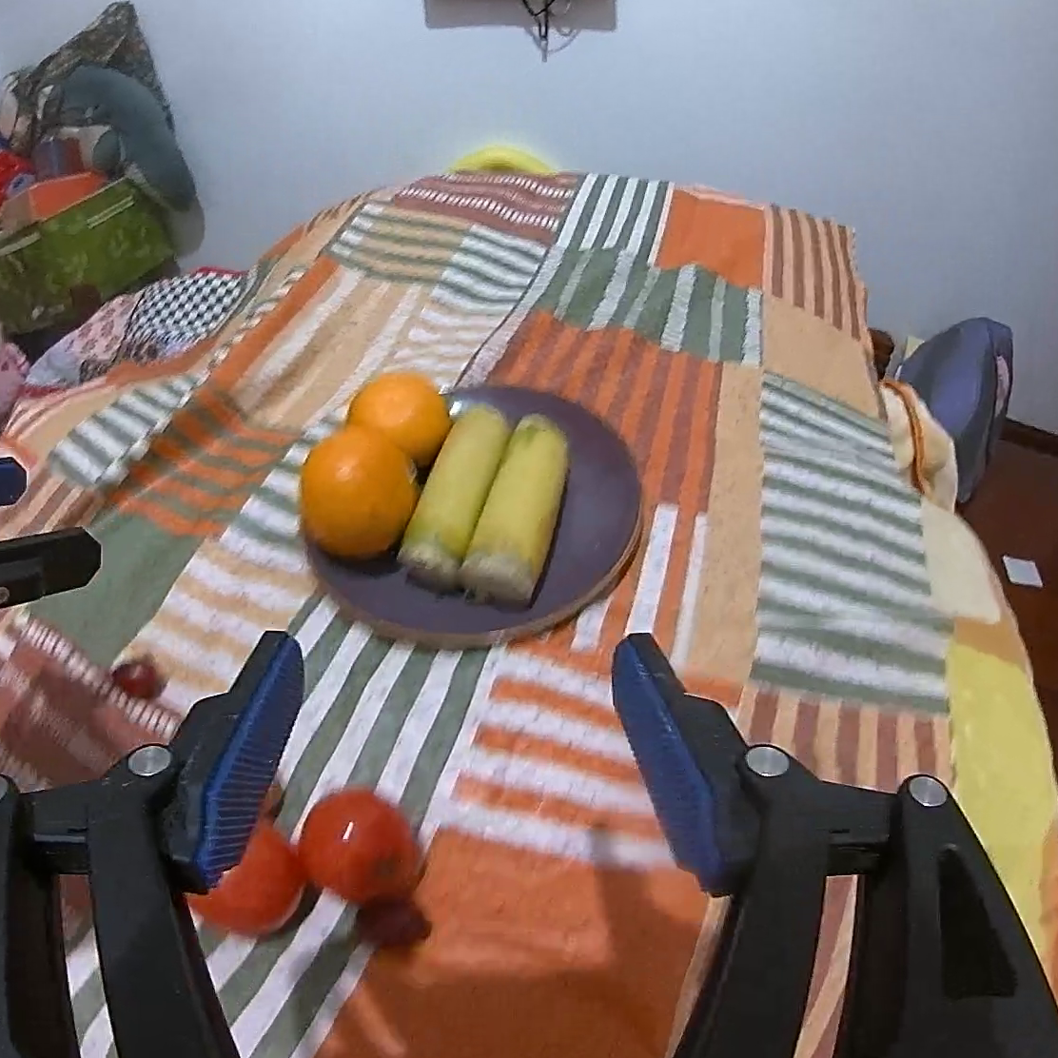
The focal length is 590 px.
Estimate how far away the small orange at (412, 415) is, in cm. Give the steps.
True size ≈ 5.8 cm
Endpoints: (365, 386), (446, 436)
Size in the image = sqrt((446 - 365)^2 + (436 - 386)^2) = 95 px
Depth = focal length * true size / size in the image = 590 * 5.8 / 95 = 36.0 cm
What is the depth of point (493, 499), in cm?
30.2
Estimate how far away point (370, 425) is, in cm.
33.7
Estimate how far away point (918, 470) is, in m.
0.391
